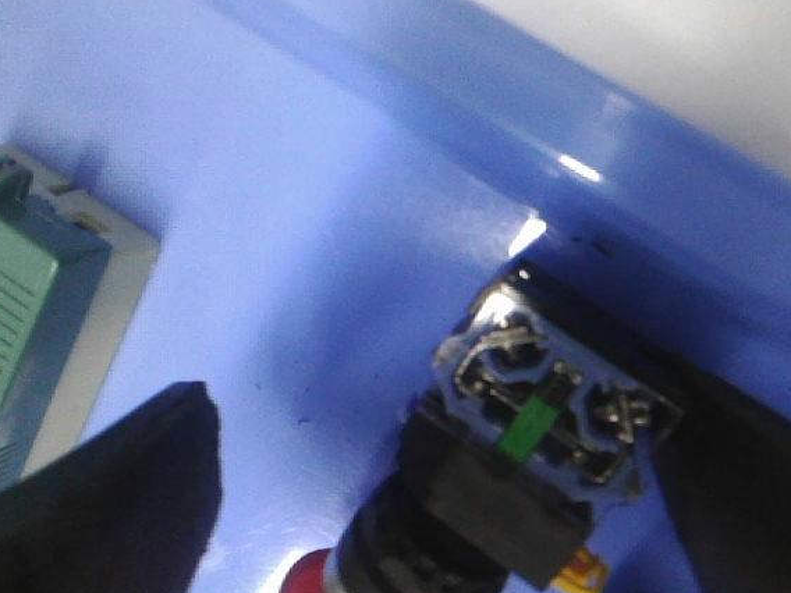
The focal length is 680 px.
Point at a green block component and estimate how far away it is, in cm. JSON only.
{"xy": [538, 415], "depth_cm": 10.3}
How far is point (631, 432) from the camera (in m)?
0.101
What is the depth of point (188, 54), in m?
0.140
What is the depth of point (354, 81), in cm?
12.8
